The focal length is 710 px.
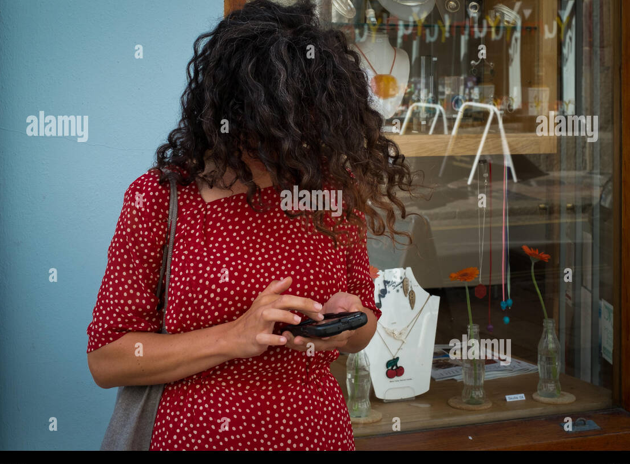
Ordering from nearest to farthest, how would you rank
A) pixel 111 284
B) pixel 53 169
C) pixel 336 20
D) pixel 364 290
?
pixel 111 284, pixel 364 290, pixel 53 169, pixel 336 20

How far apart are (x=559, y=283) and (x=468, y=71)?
897mm

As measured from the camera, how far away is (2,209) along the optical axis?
1.98 metres

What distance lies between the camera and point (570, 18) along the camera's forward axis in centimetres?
271

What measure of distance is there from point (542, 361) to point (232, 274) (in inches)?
70.6

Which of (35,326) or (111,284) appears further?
(35,326)

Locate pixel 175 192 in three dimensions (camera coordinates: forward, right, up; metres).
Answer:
(1.28, -0.25, 0.07)

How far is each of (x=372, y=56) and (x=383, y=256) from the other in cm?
72

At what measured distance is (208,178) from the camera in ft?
4.22

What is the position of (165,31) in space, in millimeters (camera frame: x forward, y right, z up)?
(2078, -439, 588)

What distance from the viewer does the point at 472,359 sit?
262cm

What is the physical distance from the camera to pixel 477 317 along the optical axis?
2.66 m

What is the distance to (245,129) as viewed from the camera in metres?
1.27

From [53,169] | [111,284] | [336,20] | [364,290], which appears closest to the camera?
[111,284]

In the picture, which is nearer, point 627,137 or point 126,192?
point 126,192

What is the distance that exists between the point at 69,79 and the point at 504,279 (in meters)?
1.70

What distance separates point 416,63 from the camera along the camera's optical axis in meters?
2.63

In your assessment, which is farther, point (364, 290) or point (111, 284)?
point (364, 290)

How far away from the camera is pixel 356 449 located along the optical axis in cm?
228

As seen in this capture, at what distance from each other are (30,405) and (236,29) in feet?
4.39

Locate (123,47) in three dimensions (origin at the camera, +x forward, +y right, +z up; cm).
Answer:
(204, -55, 53)

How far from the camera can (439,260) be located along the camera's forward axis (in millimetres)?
2646

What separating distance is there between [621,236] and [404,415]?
1.05 meters
